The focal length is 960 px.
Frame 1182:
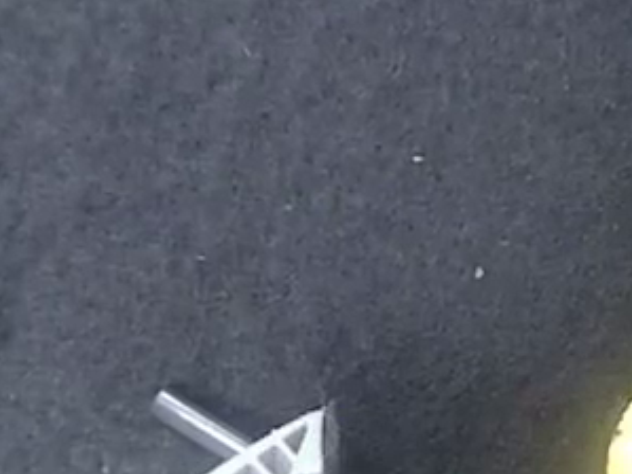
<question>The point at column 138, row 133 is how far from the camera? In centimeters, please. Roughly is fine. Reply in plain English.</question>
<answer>The camera is separated from the point at column 138, row 133 by 13 centimetres.</answer>
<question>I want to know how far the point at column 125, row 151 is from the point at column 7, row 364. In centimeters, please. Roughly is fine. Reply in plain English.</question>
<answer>Taking depth into account, the point at column 125, row 151 and the point at column 7, row 364 are 3 centimetres apart.</answer>
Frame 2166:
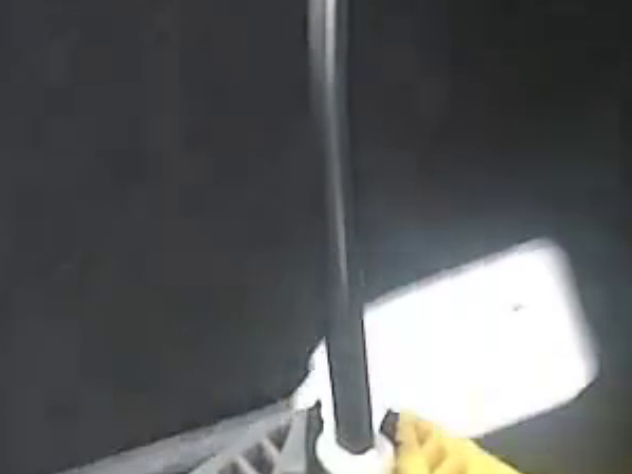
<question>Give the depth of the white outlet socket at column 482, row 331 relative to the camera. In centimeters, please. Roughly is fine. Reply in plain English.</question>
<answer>The distance between the lens and the white outlet socket at column 482, row 331 is 21 centimetres.</answer>
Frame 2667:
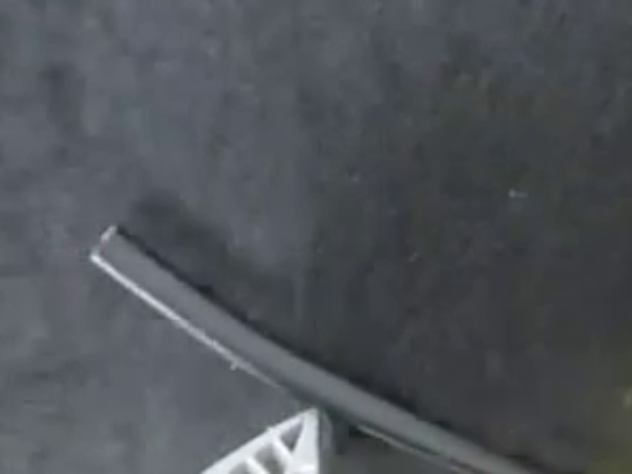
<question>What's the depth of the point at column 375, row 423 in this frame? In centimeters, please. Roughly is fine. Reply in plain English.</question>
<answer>The camera sees the point at column 375, row 423 at a depth of 12 centimetres.</answer>
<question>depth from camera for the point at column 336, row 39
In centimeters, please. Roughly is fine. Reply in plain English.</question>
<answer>Along the camera's viewing axis, the point at column 336, row 39 is 11 centimetres out.</answer>
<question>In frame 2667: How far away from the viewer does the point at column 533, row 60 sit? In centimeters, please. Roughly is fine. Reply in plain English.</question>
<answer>The point at column 533, row 60 is at a depth of 11 centimetres.</answer>
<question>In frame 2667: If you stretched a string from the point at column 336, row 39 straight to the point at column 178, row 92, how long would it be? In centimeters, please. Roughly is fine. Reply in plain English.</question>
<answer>A straight line from the point at column 336, row 39 to the point at column 178, row 92 would be 2 centimetres long.</answer>
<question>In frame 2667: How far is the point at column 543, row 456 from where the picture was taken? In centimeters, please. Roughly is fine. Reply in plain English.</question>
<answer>The point at column 543, row 456 has a depth from the camera of 12 centimetres.</answer>
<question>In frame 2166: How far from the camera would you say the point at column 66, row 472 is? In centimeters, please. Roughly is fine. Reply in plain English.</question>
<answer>The point at column 66, row 472 appears at a camera distance of 22 centimetres.</answer>
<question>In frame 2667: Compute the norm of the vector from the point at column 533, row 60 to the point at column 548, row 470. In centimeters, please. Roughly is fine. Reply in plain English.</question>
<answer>A string stretched from the point at column 533, row 60 to the point at column 548, row 470 would measure 5 centimetres.</answer>
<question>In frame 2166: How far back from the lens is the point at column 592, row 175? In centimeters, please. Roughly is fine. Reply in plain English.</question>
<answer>The depth of the point at column 592, row 175 is 21 centimetres.</answer>
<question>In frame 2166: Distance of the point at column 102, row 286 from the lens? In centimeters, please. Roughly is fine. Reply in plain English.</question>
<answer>From the lens, the point at column 102, row 286 is about 22 centimetres away.</answer>
